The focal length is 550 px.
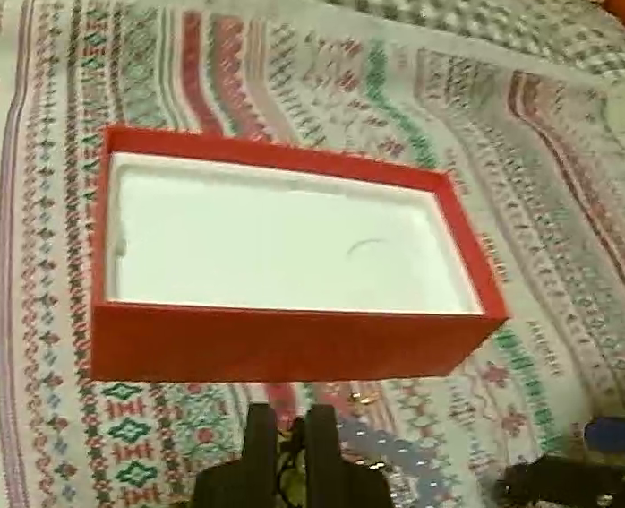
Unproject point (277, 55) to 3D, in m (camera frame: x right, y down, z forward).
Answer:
(-0.025, -0.144, 0.382)

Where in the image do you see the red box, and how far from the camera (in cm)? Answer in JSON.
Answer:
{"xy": [286, 339], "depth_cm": 20.7}

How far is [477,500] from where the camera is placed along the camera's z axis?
23.6 cm

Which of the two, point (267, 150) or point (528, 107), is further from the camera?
point (528, 107)

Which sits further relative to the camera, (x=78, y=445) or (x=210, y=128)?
(x=210, y=128)

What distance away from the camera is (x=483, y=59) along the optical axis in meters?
0.47

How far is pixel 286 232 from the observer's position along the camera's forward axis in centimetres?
24.7

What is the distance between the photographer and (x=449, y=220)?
0.922 feet

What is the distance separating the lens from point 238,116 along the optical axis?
339 mm

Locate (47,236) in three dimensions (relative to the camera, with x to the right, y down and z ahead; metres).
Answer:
(-0.122, -0.009, 0.234)

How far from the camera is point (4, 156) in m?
0.25

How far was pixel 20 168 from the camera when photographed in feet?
0.81

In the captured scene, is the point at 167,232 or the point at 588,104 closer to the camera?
the point at 167,232

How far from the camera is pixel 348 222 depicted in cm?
26.7

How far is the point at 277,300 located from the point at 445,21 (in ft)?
1.29

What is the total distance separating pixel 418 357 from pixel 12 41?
11.96 inches

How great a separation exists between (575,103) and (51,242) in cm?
52.3

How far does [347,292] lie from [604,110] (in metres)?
0.48
